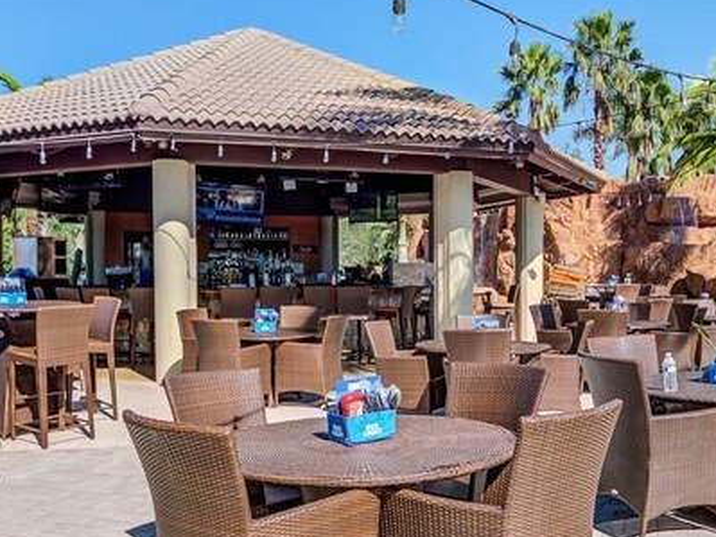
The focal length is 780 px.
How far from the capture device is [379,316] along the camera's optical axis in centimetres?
1147

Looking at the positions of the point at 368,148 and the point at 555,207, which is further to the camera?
the point at 555,207

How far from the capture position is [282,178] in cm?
1408

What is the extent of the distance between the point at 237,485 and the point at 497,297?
19337 mm

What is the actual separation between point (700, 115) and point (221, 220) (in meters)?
12.6

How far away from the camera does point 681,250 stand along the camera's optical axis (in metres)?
20.5

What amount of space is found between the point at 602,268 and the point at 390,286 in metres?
12.8

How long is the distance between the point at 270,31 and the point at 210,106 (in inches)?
225

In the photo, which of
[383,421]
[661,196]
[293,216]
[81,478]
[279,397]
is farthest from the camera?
[661,196]

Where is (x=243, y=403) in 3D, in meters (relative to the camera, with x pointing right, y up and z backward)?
(-0.53, -0.62, -3.65)

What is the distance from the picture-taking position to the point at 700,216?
21110 mm

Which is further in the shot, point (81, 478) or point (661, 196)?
point (661, 196)

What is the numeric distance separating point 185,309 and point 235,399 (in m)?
5.10

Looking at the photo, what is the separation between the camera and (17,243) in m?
14.0

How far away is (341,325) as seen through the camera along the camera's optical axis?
7.53 m

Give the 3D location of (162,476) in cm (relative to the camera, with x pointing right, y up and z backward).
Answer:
(-59, -63, -243)

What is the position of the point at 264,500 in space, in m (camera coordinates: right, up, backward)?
(-0.38, -0.95, -3.24)

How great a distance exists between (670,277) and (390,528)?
765 inches

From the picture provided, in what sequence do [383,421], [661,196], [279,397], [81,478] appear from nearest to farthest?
[383,421], [81,478], [279,397], [661,196]

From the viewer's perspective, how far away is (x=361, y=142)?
888 cm

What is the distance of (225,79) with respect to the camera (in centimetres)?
1048

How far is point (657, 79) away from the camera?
2420cm
